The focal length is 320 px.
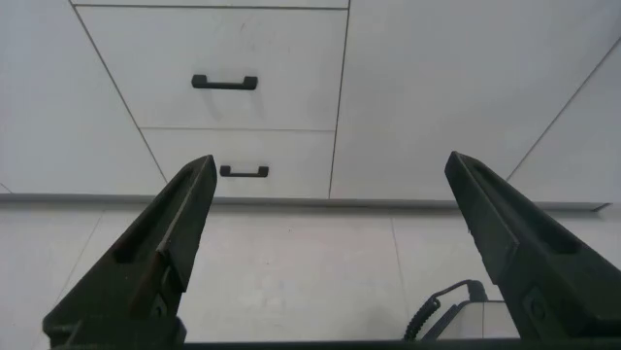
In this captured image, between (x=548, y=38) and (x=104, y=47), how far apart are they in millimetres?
640

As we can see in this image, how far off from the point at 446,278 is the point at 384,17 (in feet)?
1.968

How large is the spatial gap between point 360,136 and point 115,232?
64.6 cm

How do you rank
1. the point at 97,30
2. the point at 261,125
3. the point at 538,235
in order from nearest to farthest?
1. the point at 538,235
2. the point at 97,30
3. the point at 261,125

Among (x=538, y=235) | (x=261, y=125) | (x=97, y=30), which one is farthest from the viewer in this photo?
(x=261, y=125)

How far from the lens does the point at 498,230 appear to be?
0.091m

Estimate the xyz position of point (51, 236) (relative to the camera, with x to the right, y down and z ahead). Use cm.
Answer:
(-62.6, 14.1, 77.5)

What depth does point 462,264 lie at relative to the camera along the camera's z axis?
0.772 meters

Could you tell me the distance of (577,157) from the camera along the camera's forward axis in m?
0.660

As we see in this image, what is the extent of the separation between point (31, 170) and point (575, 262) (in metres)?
0.866

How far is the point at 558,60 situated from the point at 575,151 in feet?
0.855

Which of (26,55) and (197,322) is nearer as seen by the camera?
(26,55)

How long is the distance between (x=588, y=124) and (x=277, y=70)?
0.586m

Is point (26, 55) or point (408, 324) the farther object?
point (408, 324)

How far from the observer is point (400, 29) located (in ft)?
1.440

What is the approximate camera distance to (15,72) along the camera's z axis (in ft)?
1.586

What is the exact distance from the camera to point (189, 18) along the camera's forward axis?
426 millimetres

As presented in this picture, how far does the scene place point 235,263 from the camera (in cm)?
75.4

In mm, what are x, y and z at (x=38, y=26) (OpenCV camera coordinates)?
(-366, -207, 432)

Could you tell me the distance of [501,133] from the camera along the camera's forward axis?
0.597 m

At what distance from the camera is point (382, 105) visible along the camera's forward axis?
540 mm

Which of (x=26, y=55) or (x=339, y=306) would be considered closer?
(x=26, y=55)

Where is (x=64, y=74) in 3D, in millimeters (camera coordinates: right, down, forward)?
(-374, -161, 487)
